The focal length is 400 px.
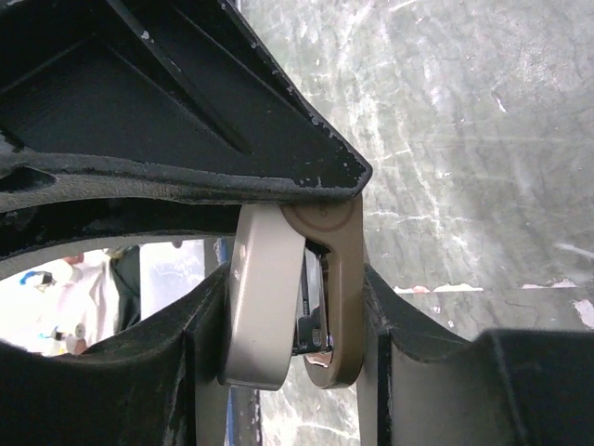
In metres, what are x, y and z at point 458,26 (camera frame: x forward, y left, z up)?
(0.166, -0.068, 0.083)

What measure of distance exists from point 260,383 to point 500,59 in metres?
0.14

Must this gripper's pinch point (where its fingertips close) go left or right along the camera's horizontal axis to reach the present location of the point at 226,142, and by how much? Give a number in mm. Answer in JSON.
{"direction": "left", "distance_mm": 18}

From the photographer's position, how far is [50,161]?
0.247ft

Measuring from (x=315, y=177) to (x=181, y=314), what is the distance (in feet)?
0.15

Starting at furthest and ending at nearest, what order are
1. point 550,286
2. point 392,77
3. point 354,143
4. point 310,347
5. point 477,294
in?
point 354,143 → point 392,77 → point 477,294 → point 550,286 → point 310,347

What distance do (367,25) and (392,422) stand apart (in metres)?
0.20

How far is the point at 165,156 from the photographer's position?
93 millimetres

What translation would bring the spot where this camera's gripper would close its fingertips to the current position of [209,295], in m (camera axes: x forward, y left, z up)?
(-0.040, 0.024, -0.002)

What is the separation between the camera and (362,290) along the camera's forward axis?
0.368 feet

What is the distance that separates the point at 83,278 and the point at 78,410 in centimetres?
122.5

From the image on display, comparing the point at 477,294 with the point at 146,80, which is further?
the point at 477,294

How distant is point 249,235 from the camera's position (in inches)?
4.17

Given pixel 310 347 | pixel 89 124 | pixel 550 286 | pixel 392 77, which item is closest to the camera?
pixel 89 124

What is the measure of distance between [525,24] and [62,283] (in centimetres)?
126.8

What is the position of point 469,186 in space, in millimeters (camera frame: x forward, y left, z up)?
(161, -70, 15)

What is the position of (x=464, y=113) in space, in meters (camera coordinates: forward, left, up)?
(0.163, -0.069, 0.045)

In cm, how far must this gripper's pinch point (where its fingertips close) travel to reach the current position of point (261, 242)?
4.8

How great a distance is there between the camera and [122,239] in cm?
12.2

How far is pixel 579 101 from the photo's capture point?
4.91 inches

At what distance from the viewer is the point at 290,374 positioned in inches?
11.24

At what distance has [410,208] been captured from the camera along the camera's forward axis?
189 mm

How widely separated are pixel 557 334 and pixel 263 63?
0.09m

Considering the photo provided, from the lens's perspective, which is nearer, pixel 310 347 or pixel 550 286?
pixel 310 347

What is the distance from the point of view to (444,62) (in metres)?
0.17

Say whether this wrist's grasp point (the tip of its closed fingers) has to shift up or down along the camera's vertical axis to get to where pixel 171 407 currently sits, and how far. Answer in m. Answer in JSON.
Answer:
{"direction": "down", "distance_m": 0.017}

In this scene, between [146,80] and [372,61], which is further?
[372,61]
